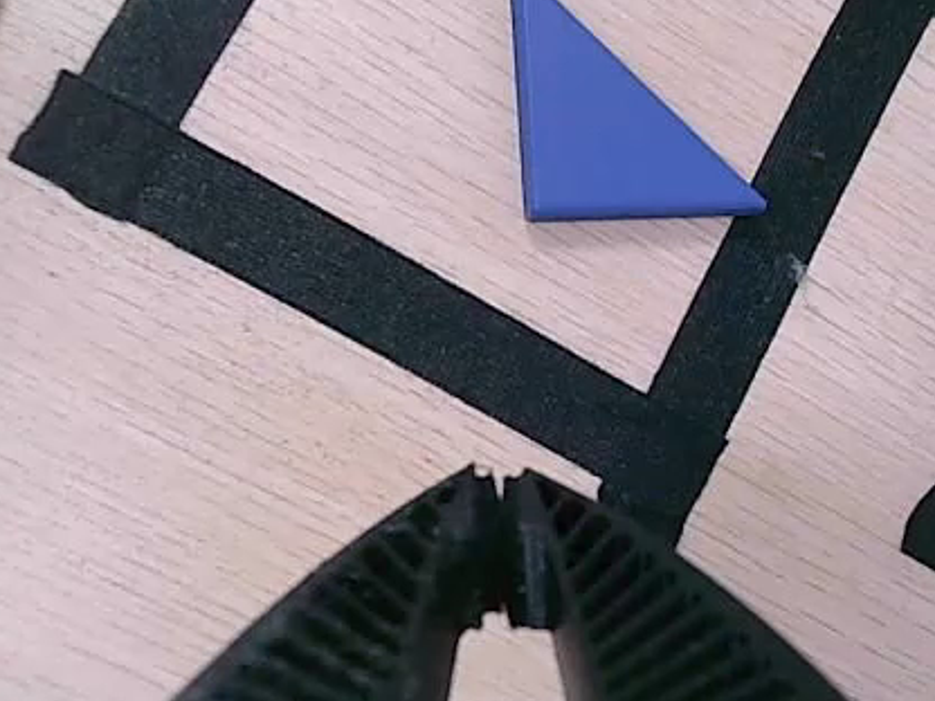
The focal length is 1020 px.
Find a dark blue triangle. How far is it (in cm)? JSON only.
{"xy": [607, 117], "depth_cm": 19.4}
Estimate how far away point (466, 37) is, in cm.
19.7
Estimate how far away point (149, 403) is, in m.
0.182
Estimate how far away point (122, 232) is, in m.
0.183
